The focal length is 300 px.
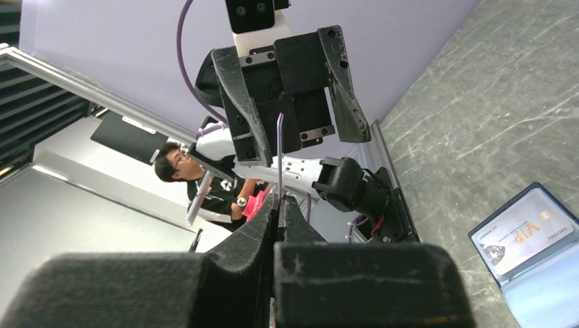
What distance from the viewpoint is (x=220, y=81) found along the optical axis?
241mm

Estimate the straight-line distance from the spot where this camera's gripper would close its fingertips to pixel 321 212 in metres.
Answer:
0.737

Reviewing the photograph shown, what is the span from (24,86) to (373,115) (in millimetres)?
3017

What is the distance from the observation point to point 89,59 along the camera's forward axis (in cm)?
74.8

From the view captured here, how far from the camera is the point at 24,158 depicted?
2.891 meters

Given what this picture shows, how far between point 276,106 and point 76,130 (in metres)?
3.699

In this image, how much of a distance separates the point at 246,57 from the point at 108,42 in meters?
0.647

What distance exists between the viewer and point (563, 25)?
403 millimetres

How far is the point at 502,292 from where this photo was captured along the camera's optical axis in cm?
31.0

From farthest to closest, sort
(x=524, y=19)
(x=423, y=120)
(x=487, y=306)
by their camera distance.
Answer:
1. (x=423, y=120)
2. (x=524, y=19)
3. (x=487, y=306)

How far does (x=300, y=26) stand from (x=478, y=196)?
50.7cm

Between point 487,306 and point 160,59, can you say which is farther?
point 160,59

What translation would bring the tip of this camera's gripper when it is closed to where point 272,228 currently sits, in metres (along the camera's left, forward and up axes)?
(0.002, -0.051, -0.003)

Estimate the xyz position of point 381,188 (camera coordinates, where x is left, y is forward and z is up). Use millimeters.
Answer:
(-171, 585, -50)

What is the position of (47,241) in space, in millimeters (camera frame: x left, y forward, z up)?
(2202, 2607, -702)

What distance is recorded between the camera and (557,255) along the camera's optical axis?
11.08 inches

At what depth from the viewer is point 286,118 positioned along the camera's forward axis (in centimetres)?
26.9

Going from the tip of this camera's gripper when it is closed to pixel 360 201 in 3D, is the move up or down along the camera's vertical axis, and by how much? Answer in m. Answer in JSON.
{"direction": "down", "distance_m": 0.053}

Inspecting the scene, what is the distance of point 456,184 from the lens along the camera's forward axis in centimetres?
45.3

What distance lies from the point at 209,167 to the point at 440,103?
481mm

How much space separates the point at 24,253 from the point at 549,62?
3.505 metres

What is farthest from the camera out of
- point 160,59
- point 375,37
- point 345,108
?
point 160,59

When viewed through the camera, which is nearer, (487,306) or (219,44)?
(487,306)

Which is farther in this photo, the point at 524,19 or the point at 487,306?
the point at 524,19

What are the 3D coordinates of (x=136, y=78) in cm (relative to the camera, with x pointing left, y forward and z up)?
(41.6, 77.2, 21.9)

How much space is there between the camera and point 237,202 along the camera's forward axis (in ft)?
5.247

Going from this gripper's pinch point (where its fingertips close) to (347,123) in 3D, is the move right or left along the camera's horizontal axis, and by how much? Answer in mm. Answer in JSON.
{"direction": "right", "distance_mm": 47}
